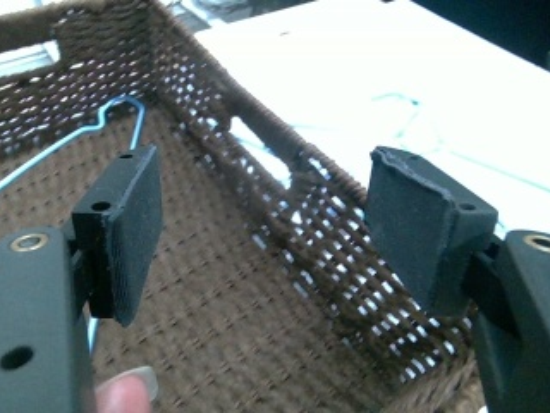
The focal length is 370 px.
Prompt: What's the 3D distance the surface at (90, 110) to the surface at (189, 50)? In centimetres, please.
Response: 14.2cm

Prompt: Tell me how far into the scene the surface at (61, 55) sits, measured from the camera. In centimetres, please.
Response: 31.5cm

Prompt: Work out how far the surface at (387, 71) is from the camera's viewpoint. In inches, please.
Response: 20.7in

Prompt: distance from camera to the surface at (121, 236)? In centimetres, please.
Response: 7.7cm

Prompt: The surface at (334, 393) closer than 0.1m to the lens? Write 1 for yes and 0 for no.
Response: 0

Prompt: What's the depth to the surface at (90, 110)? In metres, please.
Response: 0.371m

